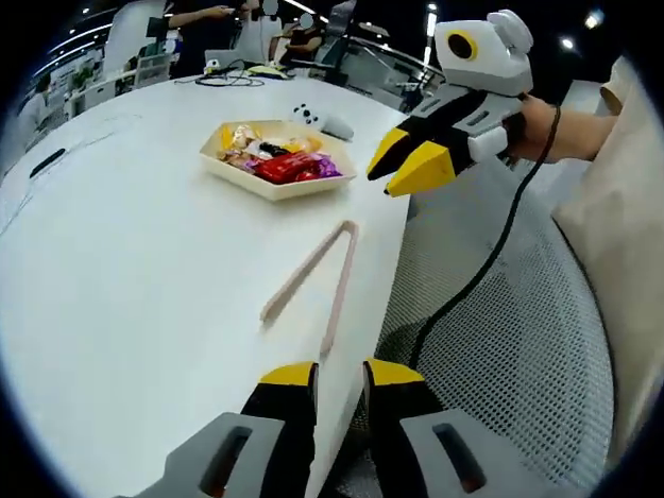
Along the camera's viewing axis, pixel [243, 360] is 13 centimetres out.
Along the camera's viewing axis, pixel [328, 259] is 21 centimetres out.
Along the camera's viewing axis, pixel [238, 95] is 54 centimetres out.
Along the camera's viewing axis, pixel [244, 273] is 17 centimetres out.
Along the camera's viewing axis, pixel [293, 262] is 19 centimetres out.
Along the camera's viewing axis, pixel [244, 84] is 67 centimetres out.
